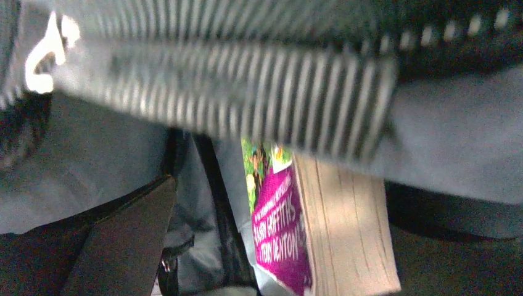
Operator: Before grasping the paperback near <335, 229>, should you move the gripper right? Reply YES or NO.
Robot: YES
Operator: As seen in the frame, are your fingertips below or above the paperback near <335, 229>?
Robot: above
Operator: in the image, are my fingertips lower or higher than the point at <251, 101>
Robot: lower
